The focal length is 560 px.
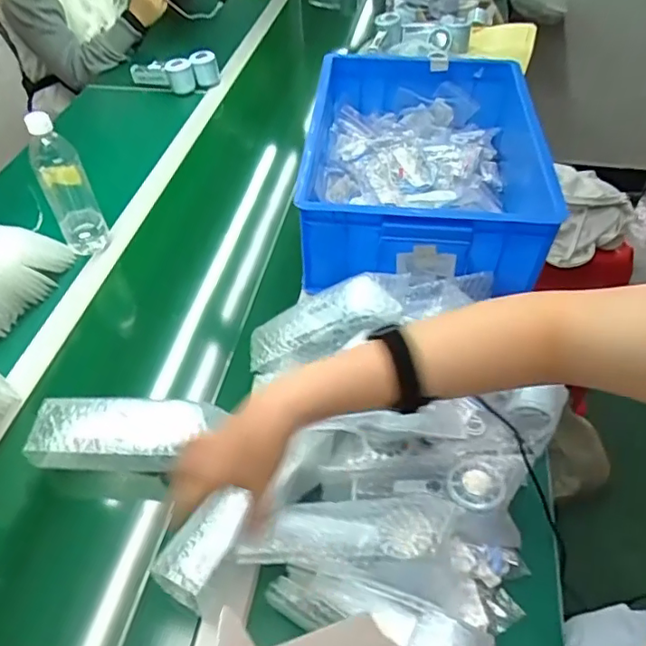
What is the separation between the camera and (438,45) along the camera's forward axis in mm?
1143

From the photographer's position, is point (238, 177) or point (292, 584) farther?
point (238, 177)

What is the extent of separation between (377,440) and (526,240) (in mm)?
327

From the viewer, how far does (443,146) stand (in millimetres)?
927

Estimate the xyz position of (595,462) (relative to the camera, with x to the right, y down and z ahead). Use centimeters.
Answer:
(63.3, 32.4, 128.8)

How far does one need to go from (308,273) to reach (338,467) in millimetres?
328

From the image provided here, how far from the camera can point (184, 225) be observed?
1.877m

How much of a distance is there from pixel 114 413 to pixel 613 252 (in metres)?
0.997

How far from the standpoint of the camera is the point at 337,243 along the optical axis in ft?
2.485

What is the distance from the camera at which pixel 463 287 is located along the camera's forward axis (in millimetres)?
738

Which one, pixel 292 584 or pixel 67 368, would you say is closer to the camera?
pixel 292 584

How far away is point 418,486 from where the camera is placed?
57.1 centimetres

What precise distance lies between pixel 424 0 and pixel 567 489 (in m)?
1.207

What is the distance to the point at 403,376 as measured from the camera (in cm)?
38.6

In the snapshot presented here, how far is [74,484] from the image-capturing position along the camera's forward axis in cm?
65.2

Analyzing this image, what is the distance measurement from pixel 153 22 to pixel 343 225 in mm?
1000

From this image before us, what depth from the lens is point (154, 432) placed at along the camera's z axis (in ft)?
2.029

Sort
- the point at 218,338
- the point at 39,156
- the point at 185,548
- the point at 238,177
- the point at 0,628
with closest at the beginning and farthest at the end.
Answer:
the point at 185,548, the point at 0,628, the point at 39,156, the point at 238,177, the point at 218,338

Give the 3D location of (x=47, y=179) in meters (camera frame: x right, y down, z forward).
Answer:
(-0.404, -0.210, 0.813)

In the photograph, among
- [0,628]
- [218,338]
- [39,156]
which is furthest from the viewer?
[218,338]

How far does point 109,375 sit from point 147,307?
1.016 meters

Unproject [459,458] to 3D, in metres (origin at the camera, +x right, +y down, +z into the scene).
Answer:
(0.140, 0.139, 0.570)
